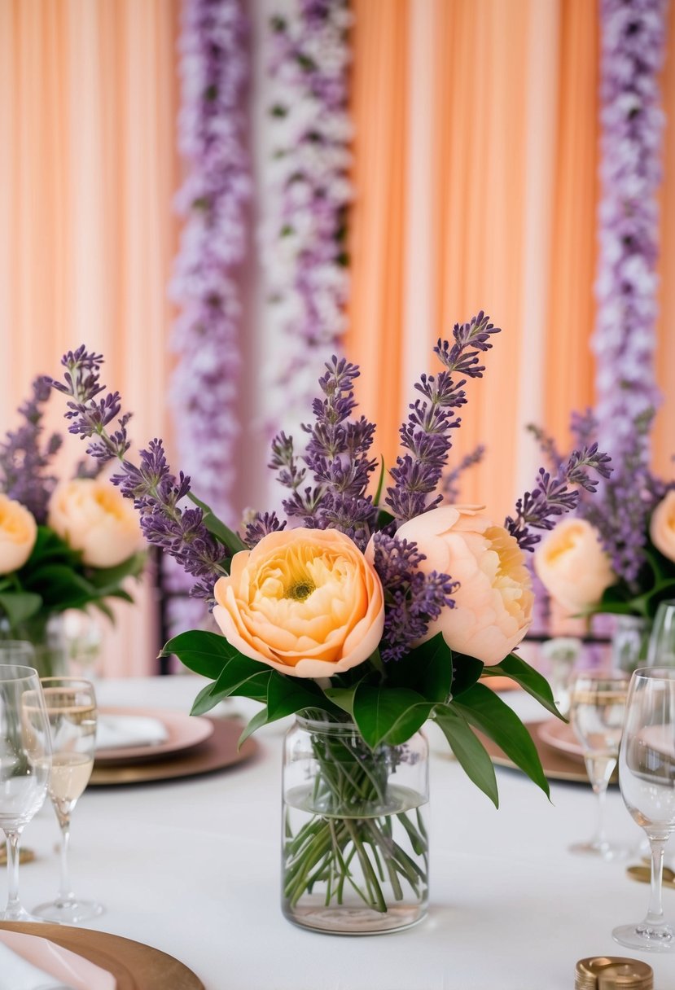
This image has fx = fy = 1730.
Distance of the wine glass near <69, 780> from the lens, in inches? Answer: 52.9 inches
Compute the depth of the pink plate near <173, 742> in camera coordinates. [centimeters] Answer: 172.5 centimeters
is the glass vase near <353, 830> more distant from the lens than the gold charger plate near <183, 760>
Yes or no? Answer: no
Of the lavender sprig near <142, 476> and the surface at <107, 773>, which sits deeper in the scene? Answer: the surface at <107, 773>
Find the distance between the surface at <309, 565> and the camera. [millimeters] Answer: 1212 millimeters
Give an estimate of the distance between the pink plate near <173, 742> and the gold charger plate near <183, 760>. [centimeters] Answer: 3.3 centimeters
